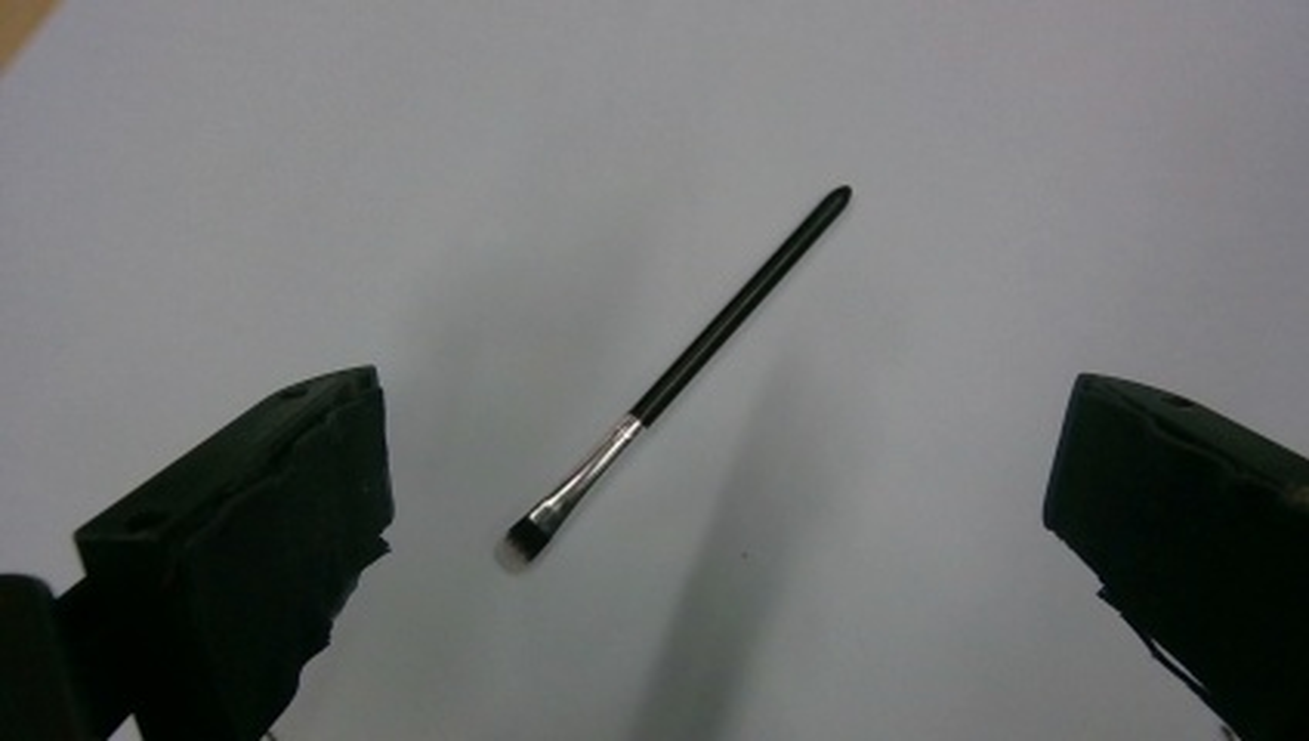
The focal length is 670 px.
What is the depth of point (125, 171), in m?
0.242
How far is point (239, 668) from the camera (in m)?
0.061
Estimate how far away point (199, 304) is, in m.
0.222
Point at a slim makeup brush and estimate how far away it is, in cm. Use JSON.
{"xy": [529, 535], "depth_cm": 18.9}
